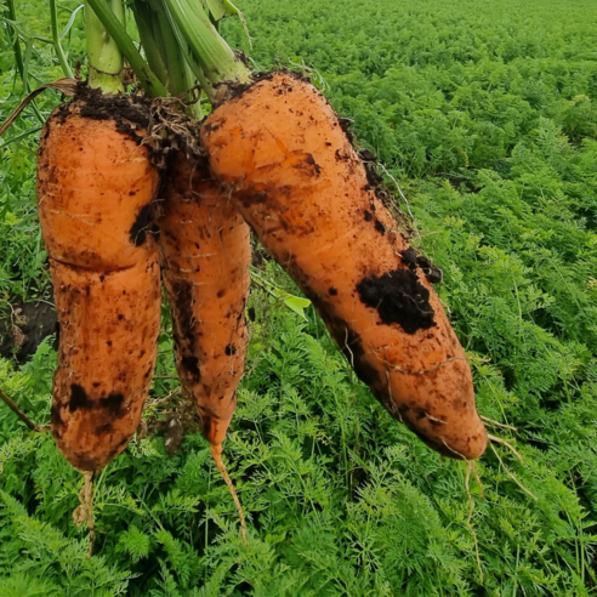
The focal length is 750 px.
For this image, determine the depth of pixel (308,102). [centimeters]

30.0

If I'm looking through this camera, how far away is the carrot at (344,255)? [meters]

0.304

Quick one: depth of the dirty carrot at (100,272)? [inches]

12.3

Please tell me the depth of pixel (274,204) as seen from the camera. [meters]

0.297

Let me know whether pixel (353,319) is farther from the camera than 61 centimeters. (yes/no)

No.

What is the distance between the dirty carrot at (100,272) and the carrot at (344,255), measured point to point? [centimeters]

10.2

